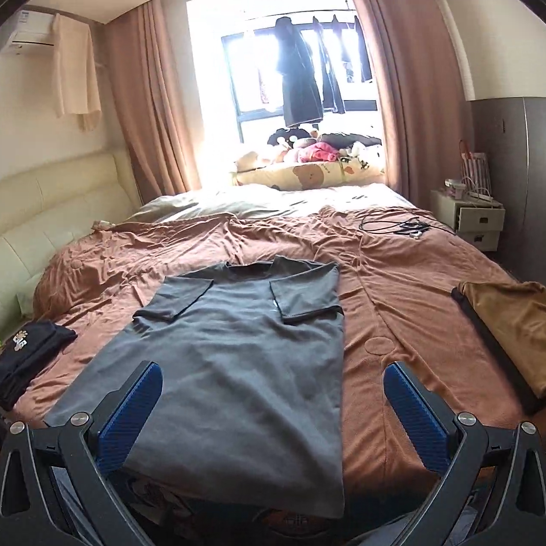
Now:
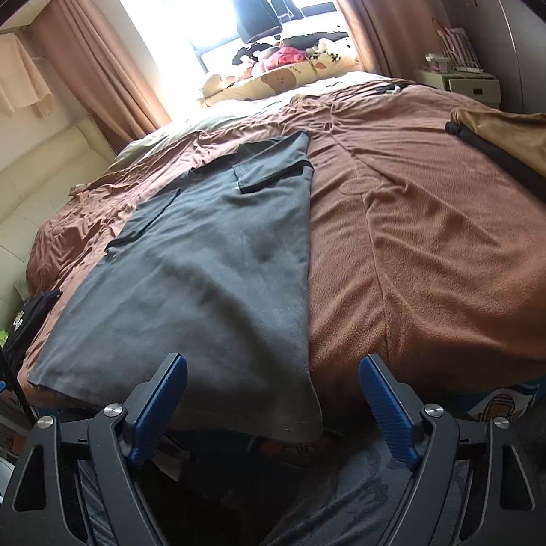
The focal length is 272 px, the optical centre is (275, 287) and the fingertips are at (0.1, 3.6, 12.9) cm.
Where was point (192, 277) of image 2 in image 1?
[249, 397]
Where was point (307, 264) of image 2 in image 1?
[339, 410]
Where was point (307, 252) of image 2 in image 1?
[340, 400]
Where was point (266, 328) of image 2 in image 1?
[317, 453]
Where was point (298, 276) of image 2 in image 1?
[335, 419]
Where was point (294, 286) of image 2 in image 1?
[332, 426]
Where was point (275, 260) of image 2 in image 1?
[316, 401]
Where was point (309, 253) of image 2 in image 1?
[341, 401]
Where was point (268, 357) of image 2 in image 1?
[317, 470]
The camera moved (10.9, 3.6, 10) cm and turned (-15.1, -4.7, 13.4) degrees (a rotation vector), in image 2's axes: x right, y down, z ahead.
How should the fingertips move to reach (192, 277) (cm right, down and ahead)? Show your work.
Match in image 1: (249, 397)
Lens distortion: small
Without the rotation = (249, 397) rotated by (15.1, 4.7, -13.4) degrees = (289, 321)
Parallax in x = 289 - 192 = 97 px
Pixels from centre = 289 - 275 = 14 px
Depth = (focal length * move right - pixels from centre * move ahead) / parallax = (272 * 10.9 - 14 * 10) / 97 = (2964.8 - 140) / 97 = 2824.8 / 97 = 29.1 cm
Right of the camera ~ -9.2 cm
Down from the camera ~ -1.1 cm
From the fingertips = (right, down, depth) - fingertips = (-9.2, -1.1, 29.1) - (0.1, 3.6, 12.9) = (-9.3, -4.7, 16.2) cm
Between the fingers? no
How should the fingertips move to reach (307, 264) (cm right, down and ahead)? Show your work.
Match in image 1: (339, 410)
Lens distortion: too large to triangulate
Estimated depth ~ 27.2 cm
Right of the camera = (x - centre x) * depth / focal length = (307 - 275) * 27.2 / 272 = 3.2 cm
Down from the camera = (y - centre y) * depth / focal length = (264 - 287) * 27.2 / 272 = -2.3 cm
From the fingertips = (right, down, depth) - fingertips = (3.2, -2.3, 27.2) - (0.1, 3.6, 12.9) = (3.1, -5.9, 14.3) cm
Between the fingers? no
